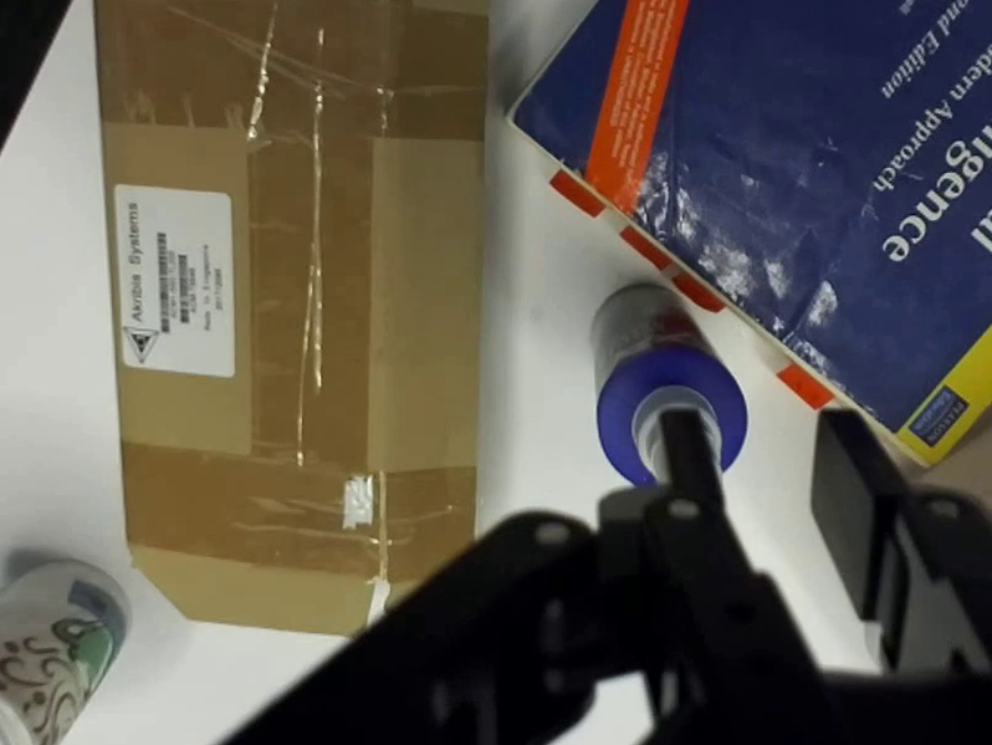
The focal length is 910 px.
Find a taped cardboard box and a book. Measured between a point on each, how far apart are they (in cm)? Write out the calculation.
Taped cardboard box: pixel (298, 290), depth: about 36.2 cm
Book: pixel (847, 129), depth: about 37.9 cm
Difference in the image plane: about 23.3 cm
Depth difference = 37.9 - 36.2 = 1.7 cm
Distance = sqrt(difference in the image plane^2 + depth difference^2) = sqrt(23.3^2 + 1.7^2) = 23.4 cm
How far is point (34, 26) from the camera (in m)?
1.14
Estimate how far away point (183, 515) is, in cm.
39.3
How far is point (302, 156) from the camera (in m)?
0.35
